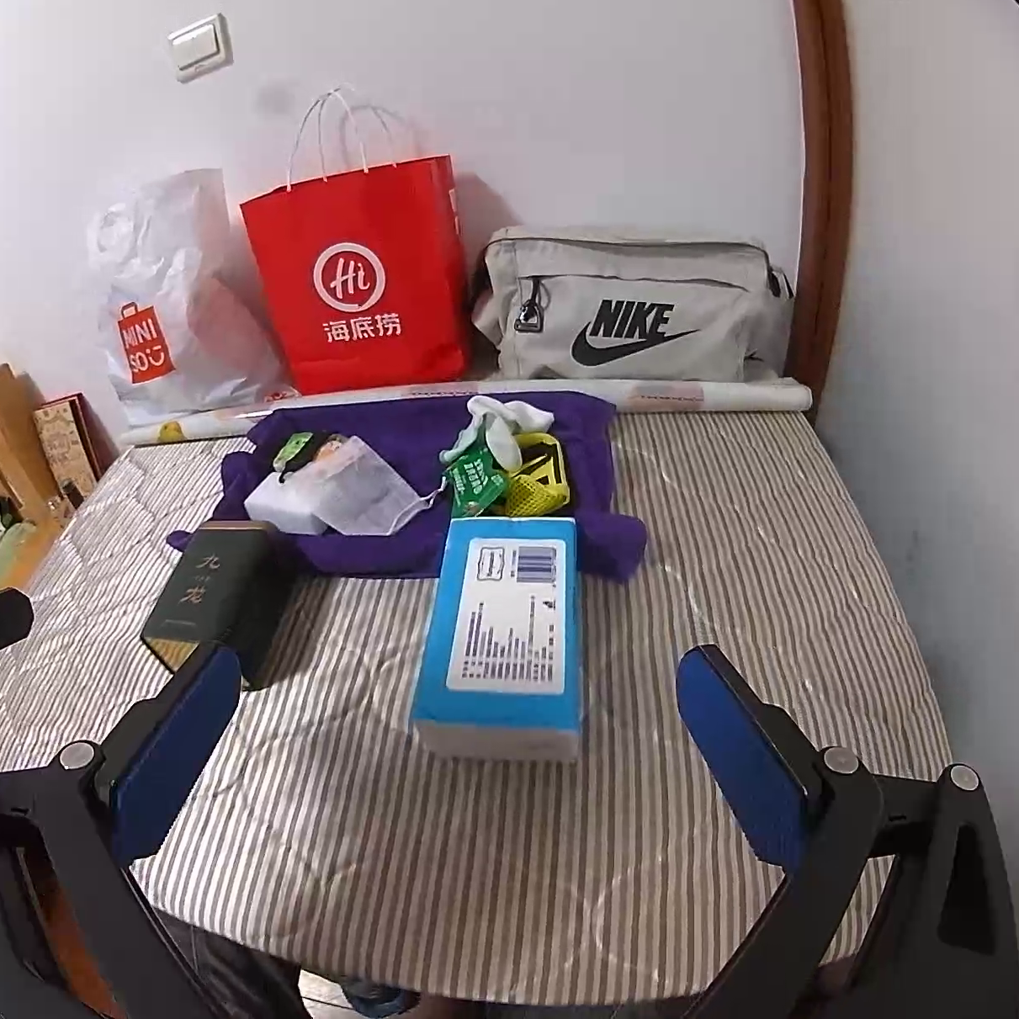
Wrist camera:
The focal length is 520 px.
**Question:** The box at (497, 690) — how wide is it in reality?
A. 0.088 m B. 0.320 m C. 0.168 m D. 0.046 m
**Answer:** A

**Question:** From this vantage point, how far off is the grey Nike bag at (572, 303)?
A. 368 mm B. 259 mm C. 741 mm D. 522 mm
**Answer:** D

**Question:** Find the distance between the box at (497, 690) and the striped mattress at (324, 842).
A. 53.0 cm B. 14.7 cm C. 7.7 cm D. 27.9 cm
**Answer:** B

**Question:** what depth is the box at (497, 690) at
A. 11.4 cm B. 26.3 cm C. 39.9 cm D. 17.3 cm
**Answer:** B

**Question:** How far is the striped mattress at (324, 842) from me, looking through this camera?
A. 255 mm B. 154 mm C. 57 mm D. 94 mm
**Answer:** A

